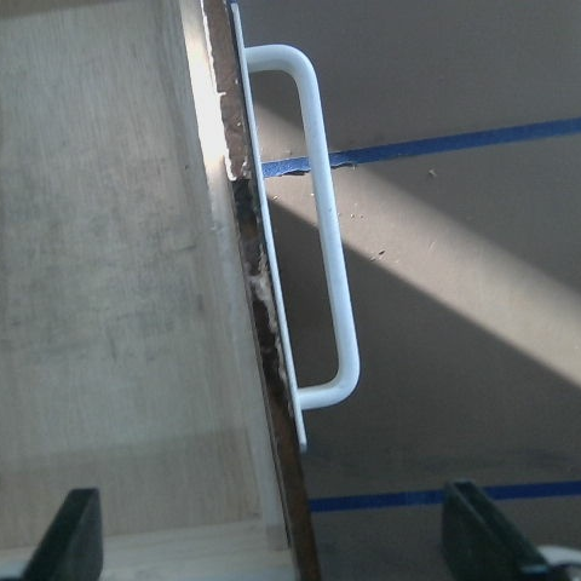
In the gripper's forward direction, the gap from the tips to the handle seen at column 333, row 242 measures eleven centimetres.
Measured sideways from the fingers, the position of the handle seen at column 333, row 242 is four centimetres to the right.
